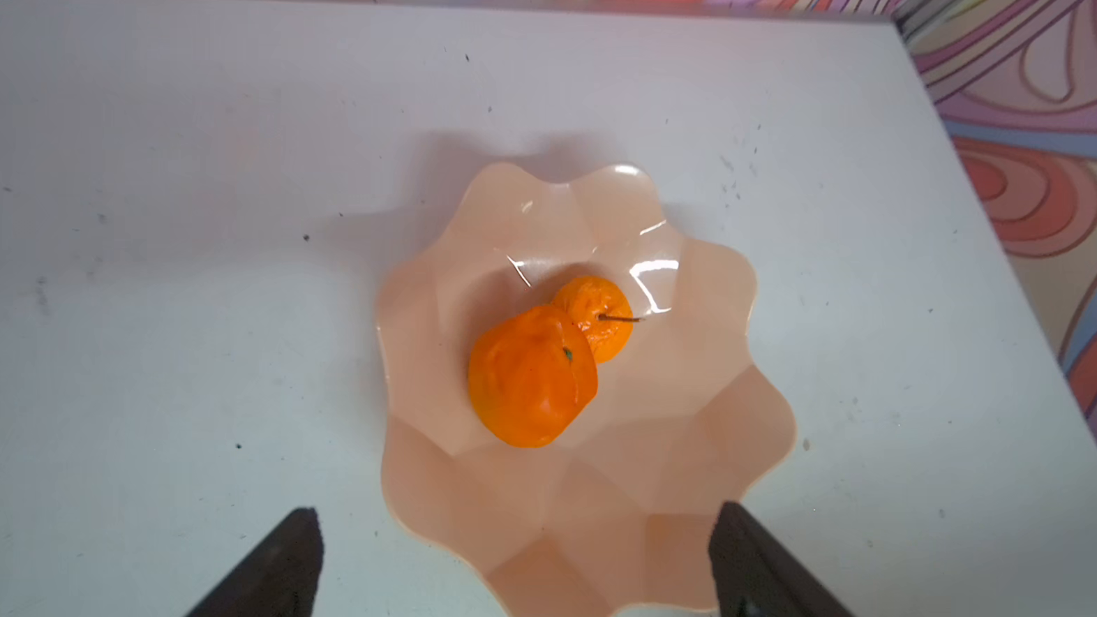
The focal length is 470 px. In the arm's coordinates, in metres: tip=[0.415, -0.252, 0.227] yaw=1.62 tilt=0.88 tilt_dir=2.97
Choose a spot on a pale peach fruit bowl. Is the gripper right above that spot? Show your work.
Pale peach fruit bowl: pixel (581, 520)
Going straight down, the gripper lands at: (422, 502)
Offset right in the picture: about 0.099 m
Offset up in the picture: about -0.012 m
Picture right, in the arm's axes = (cos(yaw), sin(yaw)) = (cos(1.62), sin(1.62)) = (-0.049, 0.999)
Picture up, in the arm's axes = (-sin(yaw), cos(yaw)) = (-0.999, -0.049)
Move = offset right * picture right + offset up * picture up = 0.099 * (-0.049, 0.999) + (-0.012) * (-0.999, -0.049) = (0.007, 0.099) m
Target = tip + move = (0.415, -0.252) + (0.007, 0.099) = (0.422, -0.153) m
Length of the move = sqrt(0.007^2 + 0.099^2) = 0.099 m
Lined up (within 0.02 m)? 0.099 >= 0.02, so no
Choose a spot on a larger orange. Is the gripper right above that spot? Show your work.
Larger orange: pixel (530, 366)
Going straight down, the gripper lands at: (422, 502)
Offset right in the picture: about 0.051 m
Offset up in the picture: about 0.062 m
Picture right, in the arm's axes = (cos(yaw), sin(yaw)) = (cos(1.62), sin(1.62)) = (-0.049, 0.999)
Picture up, in the arm's axes = (-sin(yaw), cos(yaw)) = (-0.999, -0.049)
Move = offset right * picture right + offset up * picture up = 0.051 * (-0.049, 0.999) + 0.062 * (-0.999, -0.049) = (-0.064, 0.048) m
Target = tip + move = (0.415, -0.252) + (-0.064, 0.048) = (0.351, -0.204) m
Length of the move = sqrt((-0.064)^2 + 0.048^2) = 0.080 m
Lined up (within 0.02 m)? 0.080 >= 0.02, so no
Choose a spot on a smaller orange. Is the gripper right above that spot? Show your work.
Smaller orange: pixel (590, 296)
Going straight down, the gripper lands at: (422, 502)
Offset right in the picture: about 0.101 m
Offset up in the picture: about 0.110 m
Picture right, in the arm's axes = (cos(yaw), sin(yaw)) = (cos(1.62), sin(1.62)) = (-0.049, 0.999)
Picture up, in the arm's axes = (-sin(yaw), cos(yaw)) = (-0.999, -0.049)
Move = offset right * picture right + offset up * picture up = 0.101 * (-0.049, 0.999) + 0.110 * (-0.999, -0.049) = (-0.115, 0.096) m
Target = tip + move = (0.415, -0.252) + (-0.115, 0.096) = (0.300, -0.156) m
Length of the move = sqrt((-0.115)^2 + 0.096^2) = 0.150 m
Lined up (within 0.02 m)? 0.150 >= 0.02, so no
